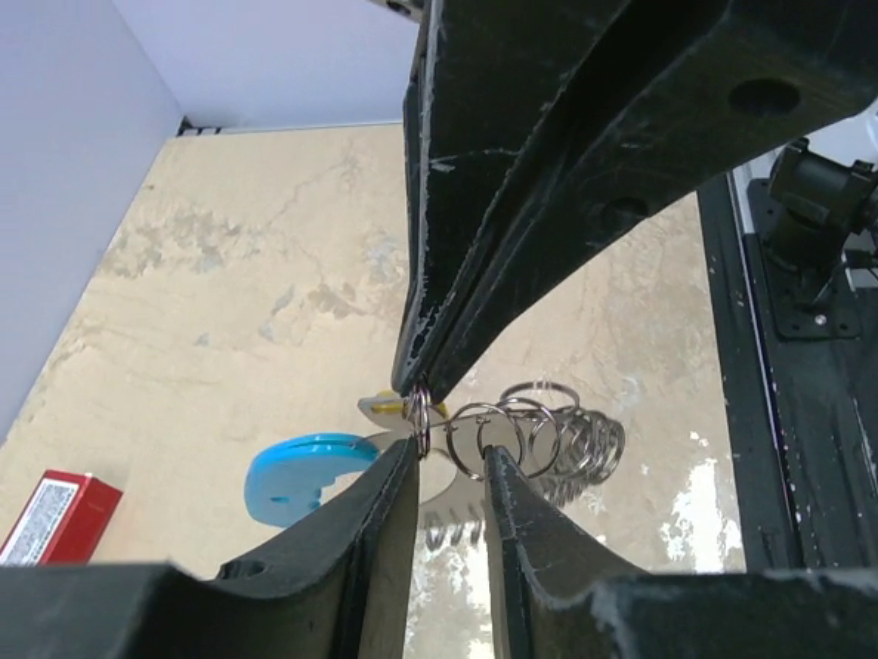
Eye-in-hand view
[request] How far must the end effector move forward until its tips are level with the blue tag at column 287, row 476? Give it in mm. Use a full sentence.
[reply] Measured along the approach axis, the fingertips are short of the blue tag at column 287, row 476 by 9 millimetres.
[request] Give the horizontal offset in the image from the fingertips to the blue tag at column 287, row 476. Give it in mm. Use a full sentence.
[reply] The left/right gap between the gripper fingers and the blue tag at column 287, row 476 measures 51 millimetres to the left.
